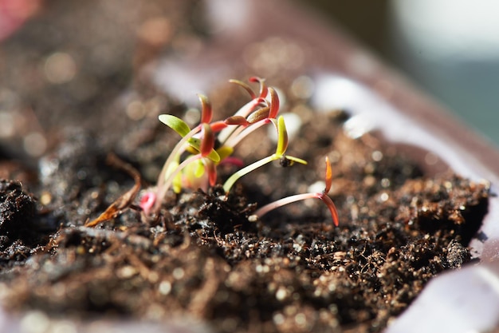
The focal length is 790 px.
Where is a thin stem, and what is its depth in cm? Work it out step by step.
Pixel: (284, 203)
Endpoints: (254, 213), (318, 193)
Apparent size = √((318 - 254)² + (213 - 193)²) = 67 px
Real size ≈ 1.6 cm
Depth = focal length × real size / apparent size = 790 × 1.6 / 67 = 18.9 cm
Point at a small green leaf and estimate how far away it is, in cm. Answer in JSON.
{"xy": [281, 137], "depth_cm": 18.5}
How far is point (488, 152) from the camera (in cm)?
21.4
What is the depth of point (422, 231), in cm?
20.0
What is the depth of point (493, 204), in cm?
19.9
